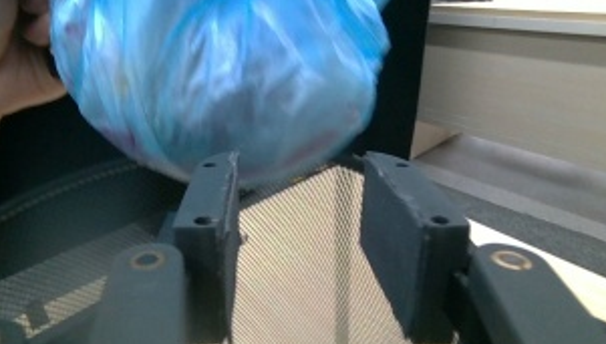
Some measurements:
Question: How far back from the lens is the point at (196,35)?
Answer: Around 14.4 cm

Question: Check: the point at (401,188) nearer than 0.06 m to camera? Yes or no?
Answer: No

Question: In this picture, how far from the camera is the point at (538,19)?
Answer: Around 149.8 cm

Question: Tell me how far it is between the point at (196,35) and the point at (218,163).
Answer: Around 5.9 cm

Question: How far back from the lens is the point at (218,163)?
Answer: Around 10.8 cm

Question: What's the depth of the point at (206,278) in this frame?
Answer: Around 7.8 cm

